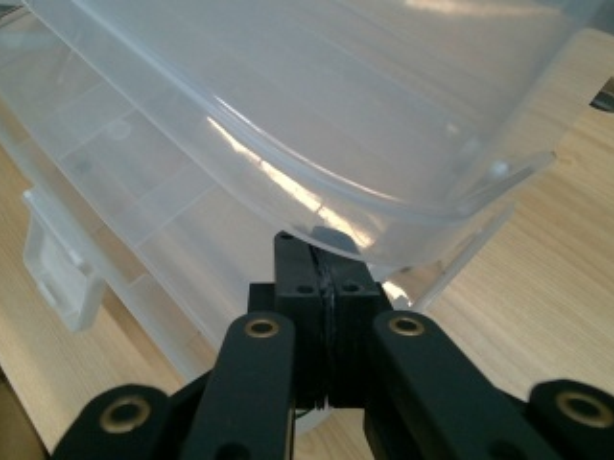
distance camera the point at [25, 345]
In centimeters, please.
It's about 27.1cm away.
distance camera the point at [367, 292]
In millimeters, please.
82mm, roughly.
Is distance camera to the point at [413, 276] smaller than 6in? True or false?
false
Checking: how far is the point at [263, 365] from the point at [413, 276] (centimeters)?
I get 25.1cm.
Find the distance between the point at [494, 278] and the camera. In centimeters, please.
30.1cm, roughly.
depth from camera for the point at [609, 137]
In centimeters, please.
Somewhere near 36.9cm.
